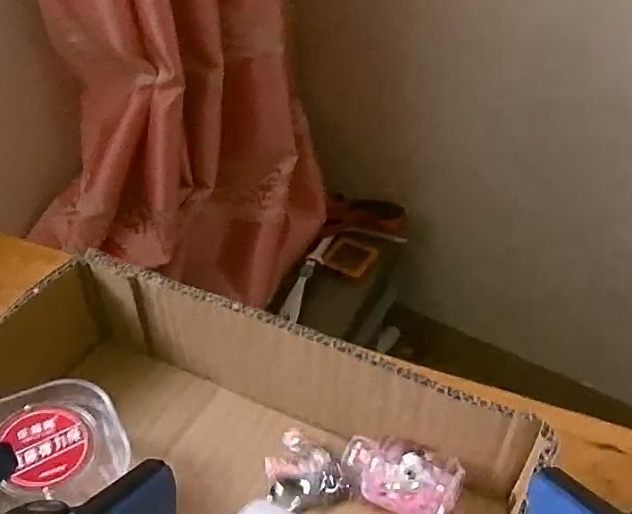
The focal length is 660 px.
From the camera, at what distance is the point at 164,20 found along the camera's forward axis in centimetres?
56.4

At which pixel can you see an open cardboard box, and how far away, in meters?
[303, 339], 0.288 meters

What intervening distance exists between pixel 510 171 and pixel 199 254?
396 mm

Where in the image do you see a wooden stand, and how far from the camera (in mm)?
(627, 440), 322 mm

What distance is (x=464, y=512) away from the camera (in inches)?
11.08

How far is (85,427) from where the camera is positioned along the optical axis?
26.9 centimetres

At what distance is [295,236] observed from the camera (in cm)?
84.0

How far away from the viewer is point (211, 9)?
0.61 metres

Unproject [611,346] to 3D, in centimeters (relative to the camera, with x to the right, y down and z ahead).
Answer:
(41.5, 12.1, 86.3)

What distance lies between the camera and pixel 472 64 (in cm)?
76.0

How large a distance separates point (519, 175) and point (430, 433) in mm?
594

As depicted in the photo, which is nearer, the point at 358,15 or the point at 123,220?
the point at 123,220

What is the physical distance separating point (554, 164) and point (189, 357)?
0.58 m

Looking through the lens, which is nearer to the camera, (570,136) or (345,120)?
(570,136)

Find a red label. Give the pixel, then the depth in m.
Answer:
[46,445], 0.259 m

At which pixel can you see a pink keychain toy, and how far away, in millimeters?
(404,478), 266 millimeters

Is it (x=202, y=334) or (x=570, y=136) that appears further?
(x=570, y=136)

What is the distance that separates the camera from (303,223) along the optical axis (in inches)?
33.47

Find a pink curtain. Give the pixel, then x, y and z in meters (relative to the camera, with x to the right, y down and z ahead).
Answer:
(189, 83), at (-0.127, -0.175, 0.645)

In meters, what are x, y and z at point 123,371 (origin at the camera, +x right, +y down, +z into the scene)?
(-0.106, 0.061, 0.349)

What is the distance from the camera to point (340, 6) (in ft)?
2.68

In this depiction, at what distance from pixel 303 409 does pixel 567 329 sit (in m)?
0.68
